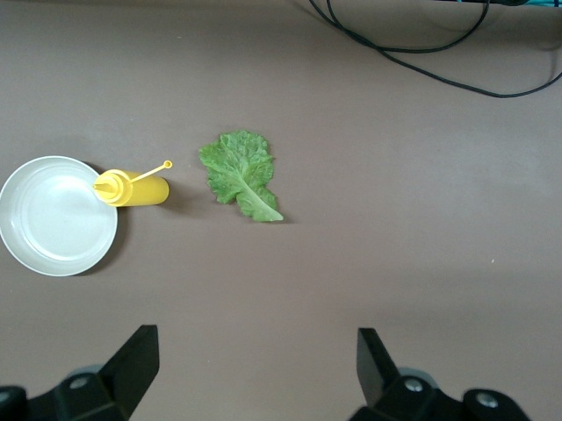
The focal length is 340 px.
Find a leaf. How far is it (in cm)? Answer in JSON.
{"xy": [237, 160], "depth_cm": 55.0}
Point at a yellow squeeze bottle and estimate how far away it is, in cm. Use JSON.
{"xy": [118, 188], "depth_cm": 42.2}
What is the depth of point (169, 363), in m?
0.58
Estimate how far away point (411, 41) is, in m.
0.55
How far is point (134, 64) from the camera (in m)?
0.56
